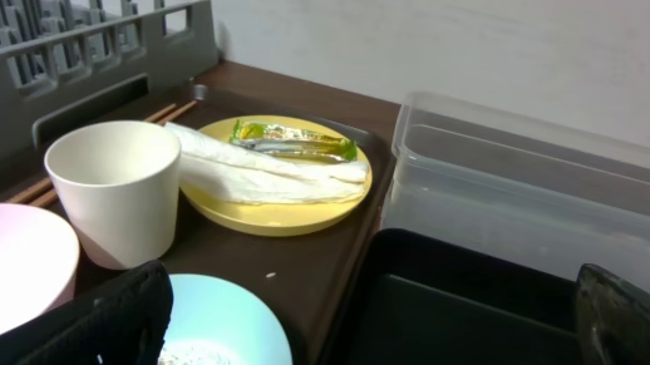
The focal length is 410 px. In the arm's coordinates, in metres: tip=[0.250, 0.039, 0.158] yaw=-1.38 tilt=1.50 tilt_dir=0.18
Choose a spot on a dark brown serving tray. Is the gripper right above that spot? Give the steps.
Dark brown serving tray: at (310, 260)
Spot straight below the gripper: below the image
Error right in the image ≈ -0.023 m
Error up in the image ≈ 0.170 m
Image right, in the arm's axes = (cos(yaw), sin(yaw)) = (cos(-1.38), sin(-1.38)) = (0.190, -0.982)
Image up, in the arm's axes = (-sin(yaw), cos(yaw)) = (0.982, 0.190)
Move = error right * image right + error up * image up = -0.023 * (0.190, -0.982) + 0.170 * (0.982, 0.190) = (0.163, 0.055) m
Target = tip + move = (0.250, 0.039) + (0.163, 0.055) = (0.413, 0.094) m
Distance to move = sqrt(0.163^2 + 0.055^2) = 0.172 m
Lined up (within 0.02 m)? 0.172 >= 0.02, so no
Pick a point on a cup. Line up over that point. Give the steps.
Cup: at (112, 163)
Spot straight below the gripper: below the image
Error right in the image ≈ -0.170 m
Error up in the image ≈ 0.179 m
Image right, in the arm's axes = (cos(yaw), sin(yaw)) = (cos(-1.38), sin(-1.38)) = (0.190, -0.982)
Image up, in the arm's axes = (-sin(yaw), cos(yaw)) = (0.982, 0.190)
Move = error right * image right + error up * image up = -0.170 * (0.190, -0.982) + 0.179 * (0.982, 0.190) = (0.143, 0.201) m
Target = tip + move = (0.250, 0.039) + (0.143, 0.201) = (0.393, 0.240) m
Distance to move = sqrt(0.143^2 + 0.201^2) = 0.247 m
Lined up to begin with (within 0.02 m)? 0.247 >= 0.02, so no
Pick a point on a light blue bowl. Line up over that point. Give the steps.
Light blue bowl: at (223, 316)
Spot straight below the gripper: below the image
Error right in the image ≈ -0.066 m
Error up in the image ≈ 0.094 m
Image right, in the arm's axes = (cos(yaw), sin(yaw)) = (cos(-1.38), sin(-1.38)) = (0.190, -0.982)
Image up, in the arm's axes = (-sin(yaw), cos(yaw)) = (0.982, 0.190)
Move = error right * image right + error up * image up = -0.066 * (0.190, -0.982) + 0.094 * (0.982, 0.190) = (0.080, 0.083) m
Target = tip + move = (0.250, 0.039) + (0.080, 0.083) = (0.330, 0.122) m
Distance to move = sqrt(0.080^2 + 0.083^2) = 0.115 m
Lined up to begin with (within 0.02 m)? 0.115 >= 0.02, so no
